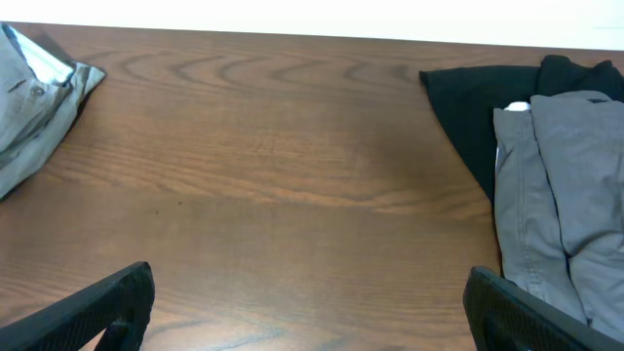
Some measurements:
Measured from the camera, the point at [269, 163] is 524 mm away.
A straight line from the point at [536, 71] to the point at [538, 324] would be 649 mm long.
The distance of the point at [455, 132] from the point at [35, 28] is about 876 mm.
